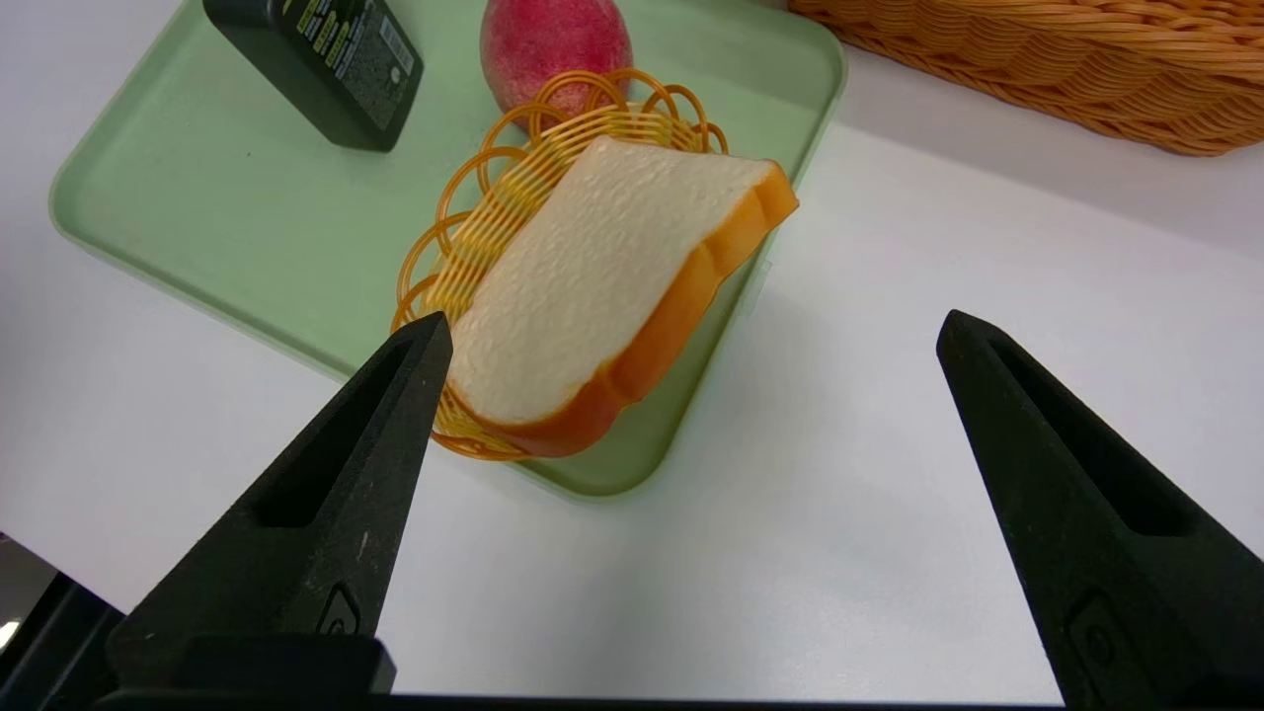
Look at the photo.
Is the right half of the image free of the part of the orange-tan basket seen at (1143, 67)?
No.
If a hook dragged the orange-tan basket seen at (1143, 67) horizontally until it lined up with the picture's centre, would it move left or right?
Left.
